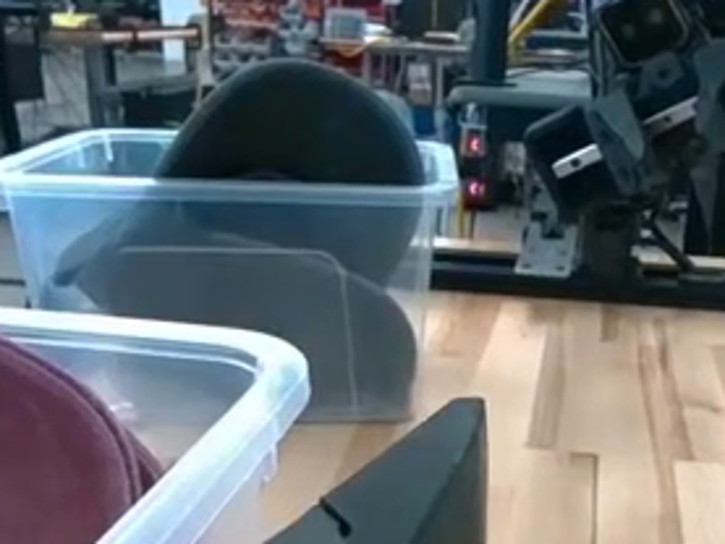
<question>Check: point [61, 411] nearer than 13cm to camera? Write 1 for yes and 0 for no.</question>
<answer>0</answer>
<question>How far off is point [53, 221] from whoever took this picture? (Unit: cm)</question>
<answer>55.8cm</answer>
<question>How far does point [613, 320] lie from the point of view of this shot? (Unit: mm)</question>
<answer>679mm</answer>
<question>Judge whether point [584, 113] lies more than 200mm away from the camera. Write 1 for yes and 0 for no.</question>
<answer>1</answer>
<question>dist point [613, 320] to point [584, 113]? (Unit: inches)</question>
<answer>9.4in</answer>
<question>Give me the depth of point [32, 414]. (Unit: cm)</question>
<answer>28.0cm</answer>
